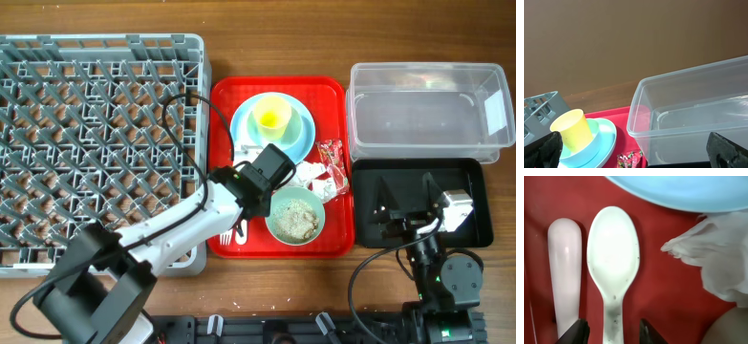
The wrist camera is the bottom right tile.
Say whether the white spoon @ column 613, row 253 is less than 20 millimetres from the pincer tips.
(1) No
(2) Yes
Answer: (1) No
